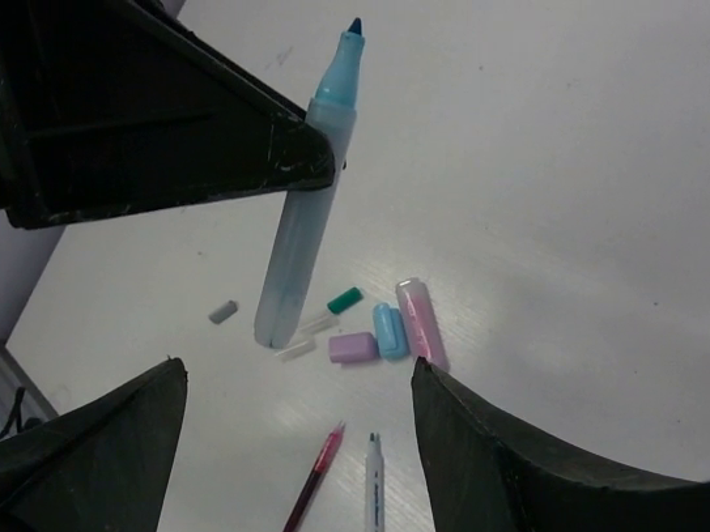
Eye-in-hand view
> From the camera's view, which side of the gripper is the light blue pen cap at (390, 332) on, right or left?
right
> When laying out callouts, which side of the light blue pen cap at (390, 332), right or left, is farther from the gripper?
right
